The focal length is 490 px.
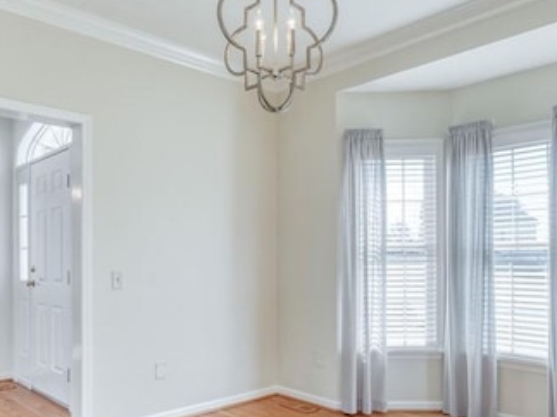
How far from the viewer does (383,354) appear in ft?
13.3

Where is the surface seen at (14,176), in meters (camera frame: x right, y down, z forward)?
(-2.87, -0.33, 5.35)

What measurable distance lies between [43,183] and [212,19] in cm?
232

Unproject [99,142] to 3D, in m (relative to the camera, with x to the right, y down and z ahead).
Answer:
(-1.28, -0.46, 3.55)

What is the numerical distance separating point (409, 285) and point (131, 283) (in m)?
2.29

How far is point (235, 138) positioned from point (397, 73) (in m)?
1.46

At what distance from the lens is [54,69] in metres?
3.38

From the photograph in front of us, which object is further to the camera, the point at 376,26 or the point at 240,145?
the point at 240,145

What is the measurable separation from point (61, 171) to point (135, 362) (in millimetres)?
1870

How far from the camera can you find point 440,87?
4.23 metres

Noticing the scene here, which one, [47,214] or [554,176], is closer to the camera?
[554,176]

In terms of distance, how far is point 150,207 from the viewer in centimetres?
380

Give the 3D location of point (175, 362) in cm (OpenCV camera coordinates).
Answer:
(-84, 125, 385)

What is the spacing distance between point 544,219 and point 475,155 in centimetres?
70

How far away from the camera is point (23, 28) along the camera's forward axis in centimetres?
327

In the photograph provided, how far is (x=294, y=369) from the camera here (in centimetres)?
445

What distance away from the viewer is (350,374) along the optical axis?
397 centimetres

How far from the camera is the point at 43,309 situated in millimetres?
4529

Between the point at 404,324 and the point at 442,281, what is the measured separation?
48 cm

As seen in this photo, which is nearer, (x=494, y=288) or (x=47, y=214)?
(x=494, y=288)

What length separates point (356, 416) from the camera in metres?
3.92
